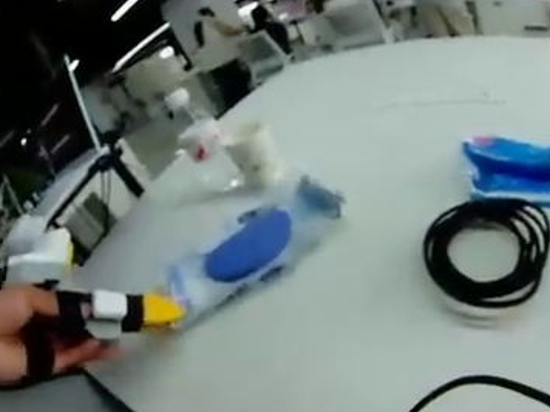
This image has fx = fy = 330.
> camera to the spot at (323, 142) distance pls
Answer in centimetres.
It's roughly 50.8 cm from the lens.
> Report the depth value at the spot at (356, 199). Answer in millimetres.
Approximately 356 mm.
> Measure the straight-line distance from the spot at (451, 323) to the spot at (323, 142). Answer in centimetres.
I get 36.4 cm.
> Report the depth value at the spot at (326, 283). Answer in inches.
11.0 in, roughly.
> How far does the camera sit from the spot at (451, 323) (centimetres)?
Looks like 19.5 cm.
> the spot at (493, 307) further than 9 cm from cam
yes
